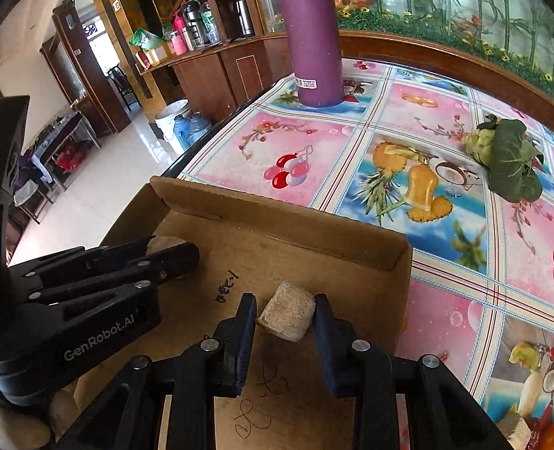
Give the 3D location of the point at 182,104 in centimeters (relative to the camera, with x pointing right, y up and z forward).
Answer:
(-70.5, 91.2, 149.9)

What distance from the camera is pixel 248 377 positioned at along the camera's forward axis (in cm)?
11.1

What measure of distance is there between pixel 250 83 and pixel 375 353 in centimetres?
139.0

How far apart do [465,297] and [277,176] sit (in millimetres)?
178

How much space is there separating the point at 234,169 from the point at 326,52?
17.7cm

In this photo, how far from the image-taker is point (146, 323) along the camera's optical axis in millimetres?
72

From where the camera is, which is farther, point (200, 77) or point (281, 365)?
point (200, 77)

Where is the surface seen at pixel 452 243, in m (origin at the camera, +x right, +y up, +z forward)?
(0.125, -0.012, 0.134)

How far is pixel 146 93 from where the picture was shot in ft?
5.16

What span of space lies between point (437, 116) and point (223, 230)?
290 mm

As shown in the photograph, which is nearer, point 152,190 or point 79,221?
point 152,190

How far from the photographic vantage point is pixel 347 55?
2.761ft

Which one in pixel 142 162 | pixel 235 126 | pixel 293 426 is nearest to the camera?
pixel 293 426

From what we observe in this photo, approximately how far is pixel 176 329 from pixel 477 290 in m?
0.20

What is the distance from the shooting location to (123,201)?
1590mm

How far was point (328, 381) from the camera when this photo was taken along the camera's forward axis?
0.07 m

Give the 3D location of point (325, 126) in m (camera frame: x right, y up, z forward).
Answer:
(0.053, 0.109, 0.240)

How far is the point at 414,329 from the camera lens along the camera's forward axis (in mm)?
110

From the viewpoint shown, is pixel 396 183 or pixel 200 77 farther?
pixel 200 77

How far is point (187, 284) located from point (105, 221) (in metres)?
1.89

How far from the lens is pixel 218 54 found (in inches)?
38.38

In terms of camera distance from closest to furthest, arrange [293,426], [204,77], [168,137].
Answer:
[293,426]
[204,77]
[168,137]

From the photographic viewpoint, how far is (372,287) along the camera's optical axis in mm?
129
